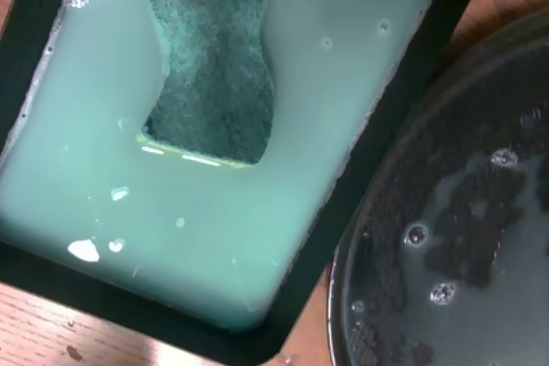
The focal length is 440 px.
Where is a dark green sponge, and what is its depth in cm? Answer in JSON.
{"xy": [213, 111], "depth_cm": 23.1}
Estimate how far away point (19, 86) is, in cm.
22.2
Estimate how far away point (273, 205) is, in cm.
26.5
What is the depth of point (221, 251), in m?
0.267
